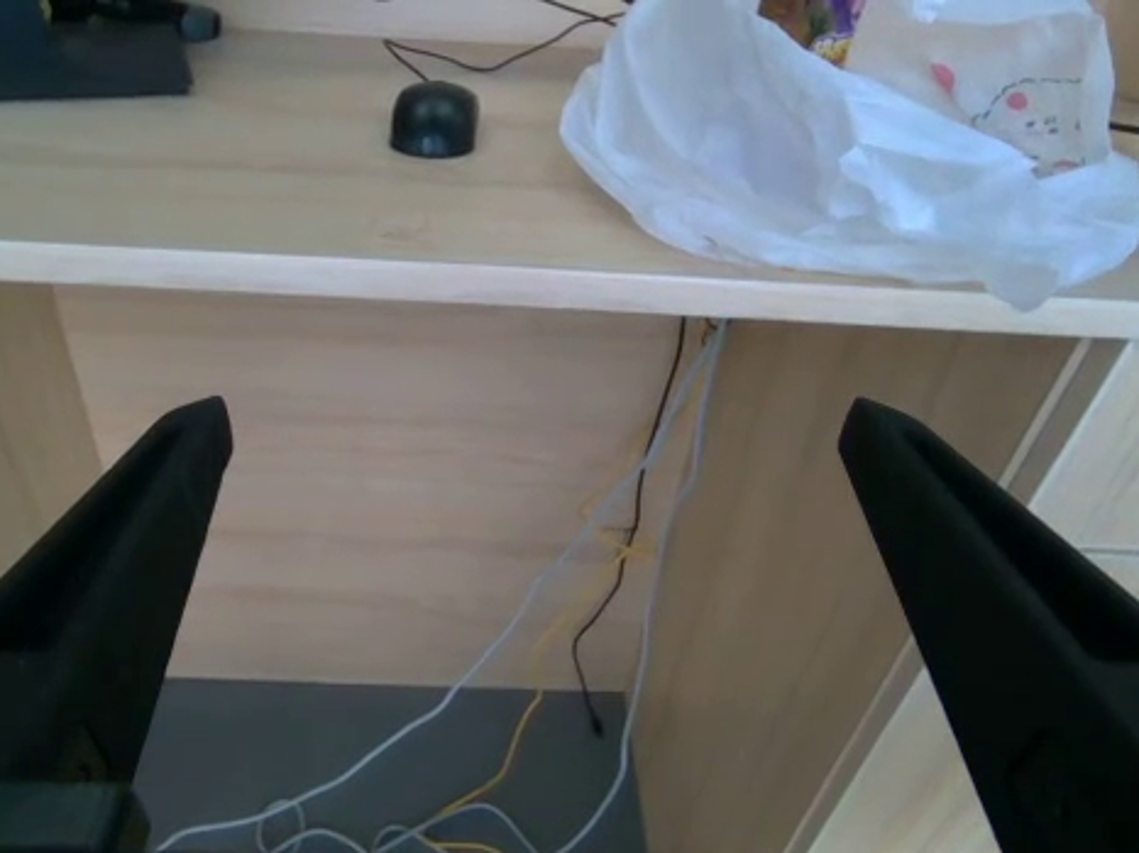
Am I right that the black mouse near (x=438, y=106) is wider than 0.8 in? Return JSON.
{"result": true}
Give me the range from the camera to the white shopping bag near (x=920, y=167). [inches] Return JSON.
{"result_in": 11.3}
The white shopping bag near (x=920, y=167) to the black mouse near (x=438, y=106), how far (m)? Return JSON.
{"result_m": 0.284}
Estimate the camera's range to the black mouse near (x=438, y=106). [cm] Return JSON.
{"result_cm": 47.5}
